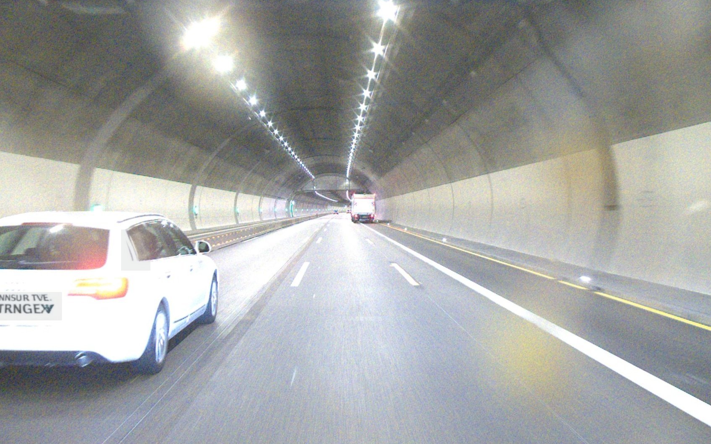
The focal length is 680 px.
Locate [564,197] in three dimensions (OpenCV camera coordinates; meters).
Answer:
(6.36, -0.72, 20.60)

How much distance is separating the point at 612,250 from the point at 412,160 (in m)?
32.7

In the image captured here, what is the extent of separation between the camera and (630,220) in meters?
15.9

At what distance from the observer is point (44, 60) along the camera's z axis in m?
18.5

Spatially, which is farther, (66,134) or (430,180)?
(430,180)

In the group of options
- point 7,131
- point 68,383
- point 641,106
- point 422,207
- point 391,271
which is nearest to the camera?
point 68,383

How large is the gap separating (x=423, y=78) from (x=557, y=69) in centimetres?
1071

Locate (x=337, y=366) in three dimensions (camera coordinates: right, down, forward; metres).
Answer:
(-0.18, 1.37, 6.79)

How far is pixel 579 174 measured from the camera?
19060 mm

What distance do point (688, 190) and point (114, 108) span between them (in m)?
20.0

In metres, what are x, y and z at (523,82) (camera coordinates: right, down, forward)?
(4.92, -3.88, 19.73)

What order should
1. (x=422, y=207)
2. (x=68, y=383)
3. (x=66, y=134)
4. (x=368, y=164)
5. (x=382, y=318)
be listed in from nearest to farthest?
(x=68, y=383) → (x=382, y=318) → (x=66, y=134) → (x=422, y=207) → (x=368, y=164)

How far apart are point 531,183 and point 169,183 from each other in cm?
2301

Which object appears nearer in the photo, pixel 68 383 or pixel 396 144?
pixel 68 383

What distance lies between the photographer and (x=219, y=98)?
34413 millimetres

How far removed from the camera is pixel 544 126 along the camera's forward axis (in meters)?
20.6

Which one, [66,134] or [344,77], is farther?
[344,77]

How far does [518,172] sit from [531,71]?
7031mm

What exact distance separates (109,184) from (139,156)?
289 centimetres

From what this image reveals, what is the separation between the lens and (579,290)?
1354 centimetres

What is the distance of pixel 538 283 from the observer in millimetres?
15056

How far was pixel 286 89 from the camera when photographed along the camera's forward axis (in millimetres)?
38240

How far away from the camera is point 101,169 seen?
2770 centimetres
